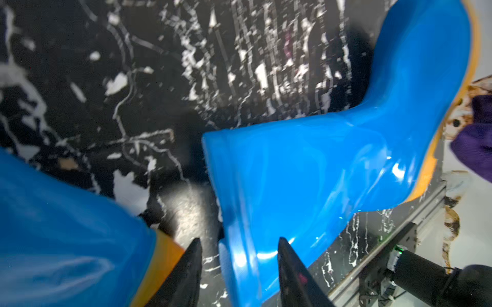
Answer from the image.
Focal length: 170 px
Euclidean distance, fingertips → the glossy blue rubber boot located at x=296, y=173?
A: 15.2 centimeters B: 3.3 centimeters C: 7.1 centimeters
Answer: C: 7.1 centimeters
